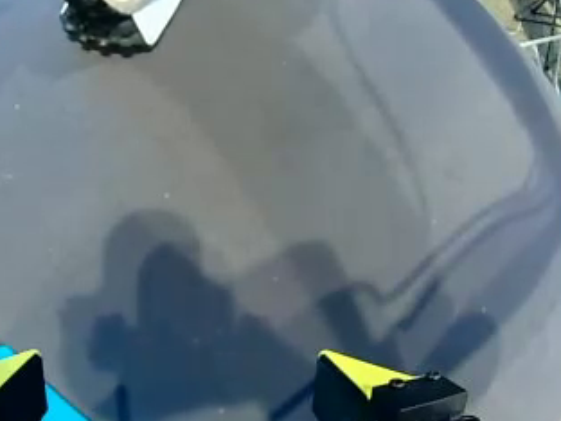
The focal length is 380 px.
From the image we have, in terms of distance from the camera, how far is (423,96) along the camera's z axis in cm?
35.0

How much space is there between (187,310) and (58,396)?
0.119m

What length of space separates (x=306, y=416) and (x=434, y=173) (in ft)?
0.776

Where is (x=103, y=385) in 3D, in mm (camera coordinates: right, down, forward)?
(-122, 130, 233)

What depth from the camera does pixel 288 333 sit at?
27.7 cm

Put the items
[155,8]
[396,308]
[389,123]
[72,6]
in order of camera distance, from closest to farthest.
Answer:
1. [72,6]
2. [155,8]
3. [396,308]
4. [389,123]

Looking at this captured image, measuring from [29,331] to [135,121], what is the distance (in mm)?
182

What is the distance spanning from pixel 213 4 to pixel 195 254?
22.4 centimetres

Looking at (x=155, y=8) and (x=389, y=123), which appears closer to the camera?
(x=155, y=8)

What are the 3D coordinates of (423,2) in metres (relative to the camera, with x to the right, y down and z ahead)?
(0.185, -0.238, 0.382)

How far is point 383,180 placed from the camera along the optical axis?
0.320m

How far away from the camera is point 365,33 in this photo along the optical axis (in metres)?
0.346

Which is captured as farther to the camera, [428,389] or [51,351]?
[51,351]

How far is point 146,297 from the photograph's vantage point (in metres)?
0.253

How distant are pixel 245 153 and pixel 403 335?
0.201m

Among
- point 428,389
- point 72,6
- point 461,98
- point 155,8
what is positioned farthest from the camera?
point 461,98

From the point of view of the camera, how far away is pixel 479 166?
357 mm

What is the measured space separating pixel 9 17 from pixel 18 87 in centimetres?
8.7

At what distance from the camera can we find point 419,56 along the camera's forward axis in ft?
1.182

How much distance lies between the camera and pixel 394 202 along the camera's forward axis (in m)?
0.319

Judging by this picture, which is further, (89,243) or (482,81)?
(482,81)

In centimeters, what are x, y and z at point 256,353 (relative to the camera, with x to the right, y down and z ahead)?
(-1.4, 10.5, 26.8)

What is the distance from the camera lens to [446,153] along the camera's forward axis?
34.6cm
